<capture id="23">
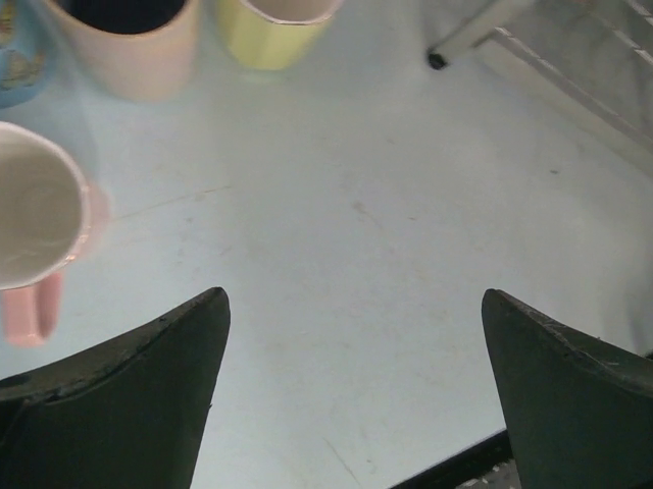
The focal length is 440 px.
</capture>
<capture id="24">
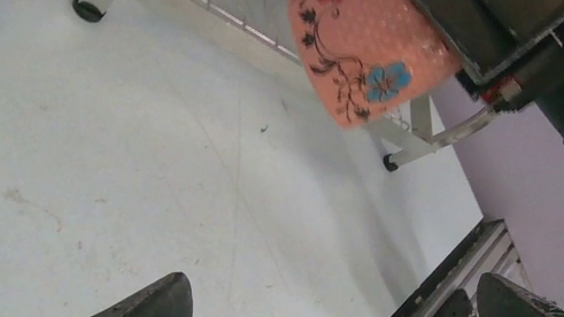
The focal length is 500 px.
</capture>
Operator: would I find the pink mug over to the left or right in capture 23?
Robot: left
